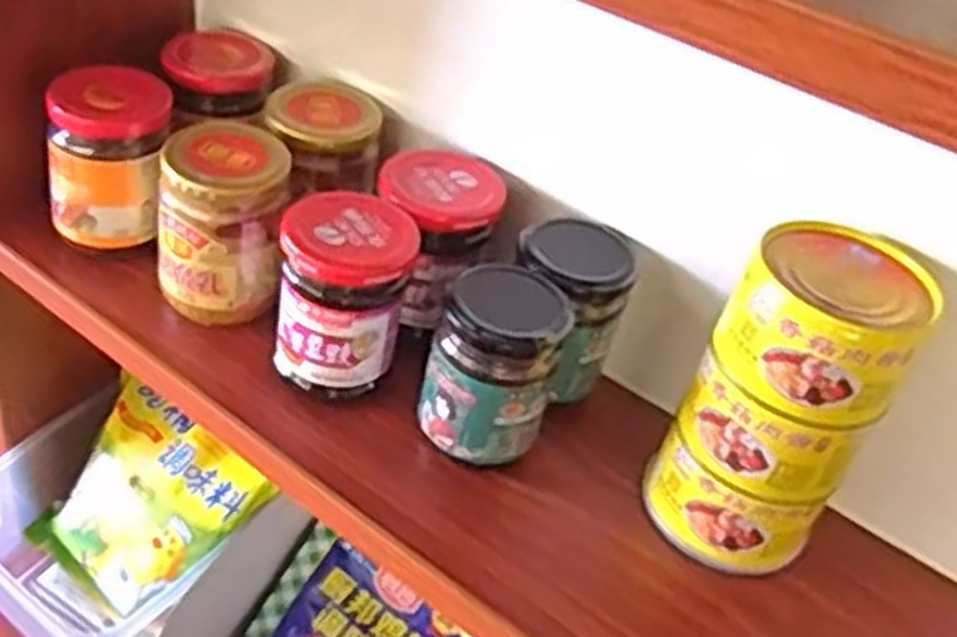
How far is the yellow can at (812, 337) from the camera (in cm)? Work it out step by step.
Edges: (873, 234), (779, 412)
True size ≈ 8.2 cm
Apparent size = √((873 - 779)² + (412 - 234)²) = 201 px
Focal length ≈ 1020 px
Depth = focal length × true size / apparent size = 1020 × 8.2 / 201 = 41.6 cm
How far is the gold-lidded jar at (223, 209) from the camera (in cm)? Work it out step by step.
Edges: (227, 119), (218, 325)
True size ≈ 10.9 cm
Apparent size = √((227 - 218)² + (325 - 119)²) = 206 px
Depth = focal length × true size / apparent size = 1020 × 10.9 / 206 = 54.0 cm
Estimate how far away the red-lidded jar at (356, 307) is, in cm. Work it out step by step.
Edges: (346, 190), (346, 399)
True size ≈ 10.4 cm
Apparent size = 399 - 190 = 209 px
Depth = focal length × true size / apparent size = 1020 × 10.4 / 209 = 50.8 cm
